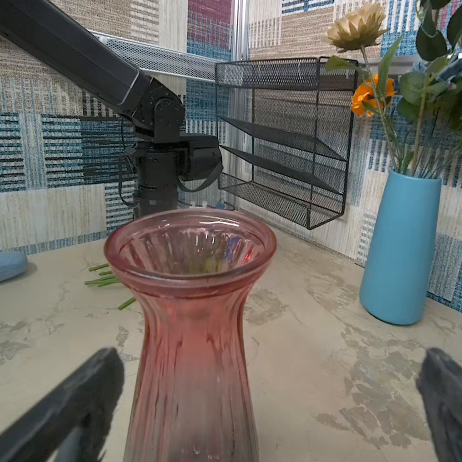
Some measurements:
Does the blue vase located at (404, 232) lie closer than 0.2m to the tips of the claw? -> No
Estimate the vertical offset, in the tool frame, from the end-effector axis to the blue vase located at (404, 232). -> Down: 0.160m
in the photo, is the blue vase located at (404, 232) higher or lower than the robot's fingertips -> Higher
